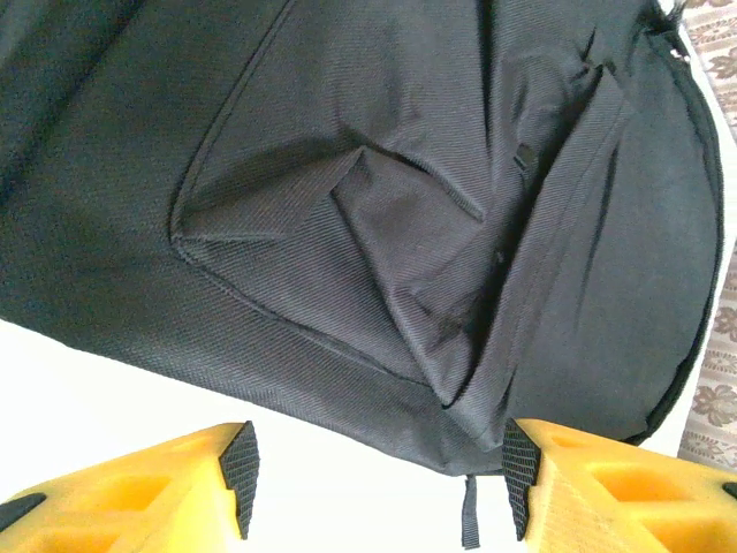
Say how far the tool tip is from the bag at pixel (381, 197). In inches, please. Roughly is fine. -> 3 in
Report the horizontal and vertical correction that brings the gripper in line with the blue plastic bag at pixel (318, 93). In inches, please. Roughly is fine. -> Blue plastic bag not visible
